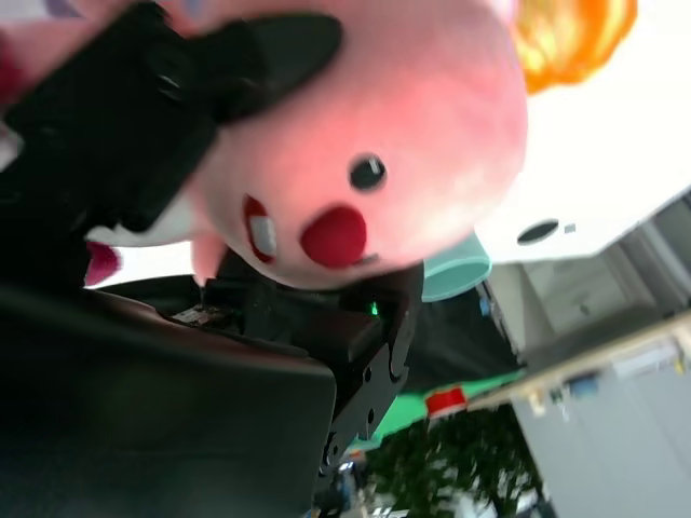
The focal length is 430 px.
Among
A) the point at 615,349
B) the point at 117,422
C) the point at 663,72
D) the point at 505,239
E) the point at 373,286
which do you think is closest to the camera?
the point at 117,422

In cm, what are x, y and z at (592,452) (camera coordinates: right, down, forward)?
(120.4, 94.3, 208.1)

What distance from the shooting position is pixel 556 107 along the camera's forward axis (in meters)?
0.344

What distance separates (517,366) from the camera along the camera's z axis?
104.8cm

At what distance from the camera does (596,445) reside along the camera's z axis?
2055 mm

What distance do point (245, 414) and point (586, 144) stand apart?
0.436 metres

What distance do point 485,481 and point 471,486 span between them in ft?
0.512

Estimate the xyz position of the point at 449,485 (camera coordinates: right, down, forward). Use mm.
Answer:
(1060, 2340, 4433)

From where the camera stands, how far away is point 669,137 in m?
0.426

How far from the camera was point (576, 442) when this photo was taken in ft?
7.066

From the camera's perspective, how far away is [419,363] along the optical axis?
35.75 inches

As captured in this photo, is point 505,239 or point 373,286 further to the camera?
point 505,239

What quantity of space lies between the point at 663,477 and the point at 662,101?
2087 millimetres

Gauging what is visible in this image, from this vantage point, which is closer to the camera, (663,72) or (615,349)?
(663,72)

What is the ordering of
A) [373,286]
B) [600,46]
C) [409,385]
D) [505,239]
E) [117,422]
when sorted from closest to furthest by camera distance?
[117,422] < [373,286] < [600,46] < [505,239] < [409,385]

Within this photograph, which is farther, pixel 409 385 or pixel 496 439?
pixel 496 439

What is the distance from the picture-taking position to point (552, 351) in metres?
2.026

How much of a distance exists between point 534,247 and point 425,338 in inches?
15.52

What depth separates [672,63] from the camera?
330 millimetres

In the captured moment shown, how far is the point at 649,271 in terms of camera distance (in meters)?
1.909

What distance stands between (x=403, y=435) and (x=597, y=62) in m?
4.609

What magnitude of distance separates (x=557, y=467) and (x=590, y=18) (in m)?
2.585

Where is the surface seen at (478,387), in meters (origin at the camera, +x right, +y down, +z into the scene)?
(0.314, 0.304, 1.026)
